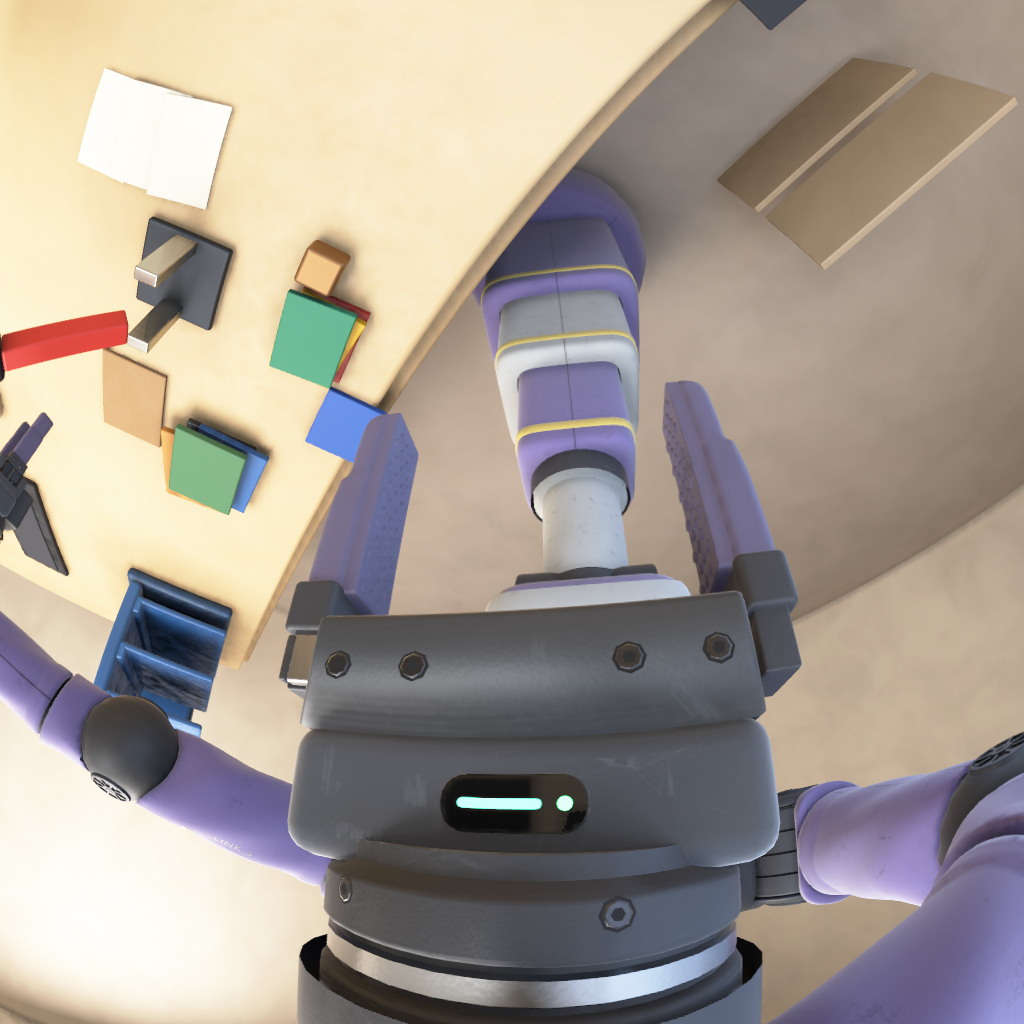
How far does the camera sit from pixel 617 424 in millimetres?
550

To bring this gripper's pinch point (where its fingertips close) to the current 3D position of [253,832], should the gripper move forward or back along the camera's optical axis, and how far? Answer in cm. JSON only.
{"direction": "forward", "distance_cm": 13.3}

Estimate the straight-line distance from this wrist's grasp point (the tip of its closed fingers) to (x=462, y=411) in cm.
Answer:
148.6

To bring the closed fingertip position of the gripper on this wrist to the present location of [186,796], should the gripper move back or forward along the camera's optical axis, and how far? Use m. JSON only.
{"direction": "forward", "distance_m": 0.119}

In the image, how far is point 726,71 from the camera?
704mm

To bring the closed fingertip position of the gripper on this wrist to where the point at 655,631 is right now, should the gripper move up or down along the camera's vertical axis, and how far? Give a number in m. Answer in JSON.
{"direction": "down", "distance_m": 0.042}

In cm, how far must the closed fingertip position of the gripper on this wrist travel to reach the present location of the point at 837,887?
33.0

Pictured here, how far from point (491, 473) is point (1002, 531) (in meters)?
2.85

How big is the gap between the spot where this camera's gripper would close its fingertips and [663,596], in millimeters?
315

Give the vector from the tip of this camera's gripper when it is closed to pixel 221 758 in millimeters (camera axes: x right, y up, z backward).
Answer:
(-223, -210, -159)

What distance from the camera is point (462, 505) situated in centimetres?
195.9

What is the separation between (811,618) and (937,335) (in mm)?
2108

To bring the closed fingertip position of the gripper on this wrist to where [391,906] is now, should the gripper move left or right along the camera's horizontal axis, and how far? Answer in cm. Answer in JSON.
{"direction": "left", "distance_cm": 1.9}

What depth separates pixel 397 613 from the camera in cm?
276.4

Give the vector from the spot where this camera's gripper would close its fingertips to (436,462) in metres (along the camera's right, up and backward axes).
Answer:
(-0.283, 0.156, -1.637)

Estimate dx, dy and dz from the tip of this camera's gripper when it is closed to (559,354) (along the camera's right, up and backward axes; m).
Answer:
(0.057, 0.185, -0.496)

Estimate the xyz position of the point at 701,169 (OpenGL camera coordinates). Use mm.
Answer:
(460, 831, -916)

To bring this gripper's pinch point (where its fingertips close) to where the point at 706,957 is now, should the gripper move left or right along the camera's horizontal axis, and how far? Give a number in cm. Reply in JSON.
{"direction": "right", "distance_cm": 1.7}

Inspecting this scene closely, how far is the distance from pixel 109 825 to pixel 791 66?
3888 mm

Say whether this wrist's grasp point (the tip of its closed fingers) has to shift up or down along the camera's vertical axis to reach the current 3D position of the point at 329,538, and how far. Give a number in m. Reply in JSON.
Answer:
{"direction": "down", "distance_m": 0.031}
